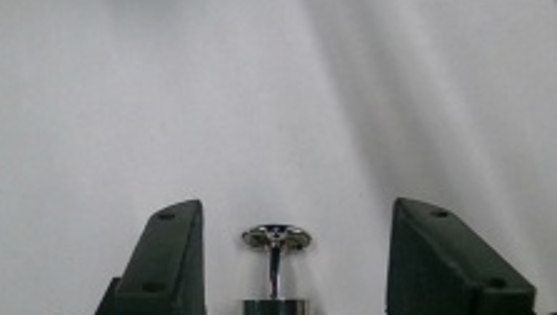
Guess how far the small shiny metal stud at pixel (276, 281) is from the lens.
Roughly 13 centimetres.

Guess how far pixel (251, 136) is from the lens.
Roughly 15 centimetres.

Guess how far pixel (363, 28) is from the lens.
Roughly 17 centimetres.

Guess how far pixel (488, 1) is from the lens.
Roughly 17 centimetres.

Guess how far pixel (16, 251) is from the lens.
Roughly 14 centimetres.

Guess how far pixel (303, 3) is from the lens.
Roughly 17 centimetres.

